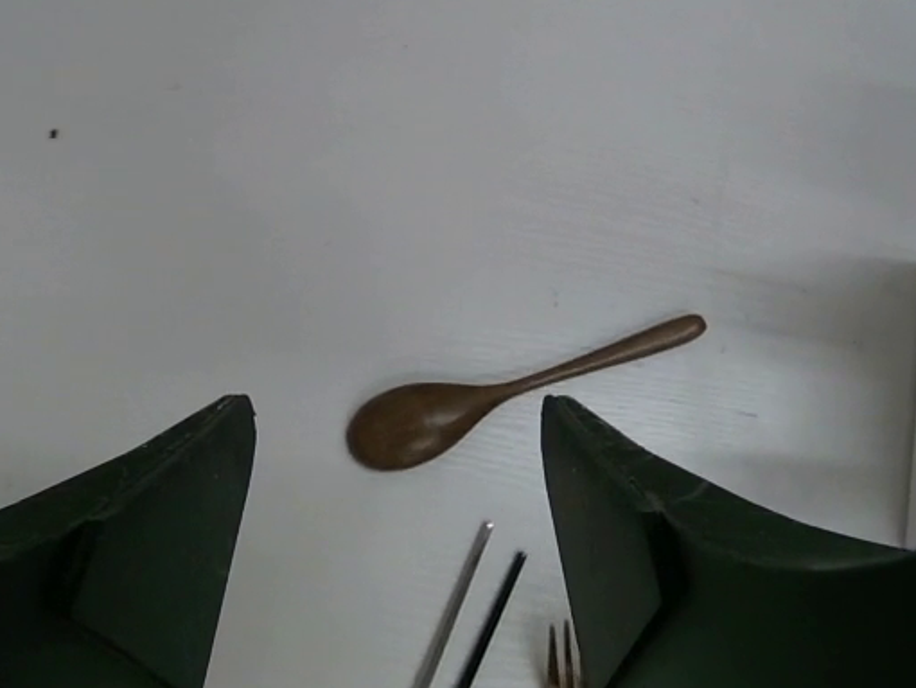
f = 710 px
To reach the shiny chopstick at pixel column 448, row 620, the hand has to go right.
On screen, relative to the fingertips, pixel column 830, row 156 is higher.
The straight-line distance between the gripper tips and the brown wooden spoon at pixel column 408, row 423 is 0.131 m.
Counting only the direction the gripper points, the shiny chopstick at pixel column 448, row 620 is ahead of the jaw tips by 0.005 m.
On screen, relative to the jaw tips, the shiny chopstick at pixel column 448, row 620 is lower.
